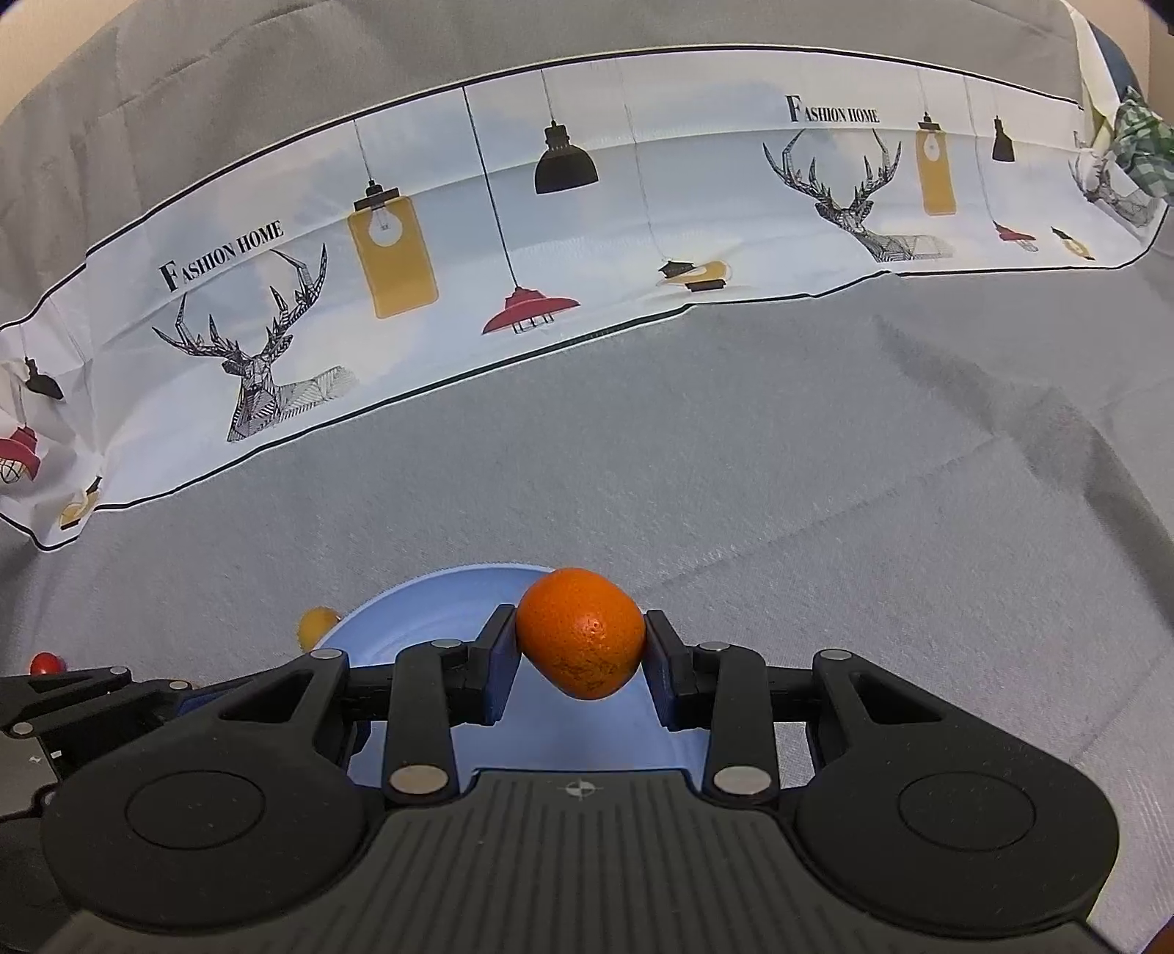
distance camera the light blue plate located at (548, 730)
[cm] 21.5 cm
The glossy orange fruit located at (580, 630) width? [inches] 1.3 in
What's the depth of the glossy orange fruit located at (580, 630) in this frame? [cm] 12.0 cm
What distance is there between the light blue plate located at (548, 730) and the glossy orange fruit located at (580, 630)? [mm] 118 mm
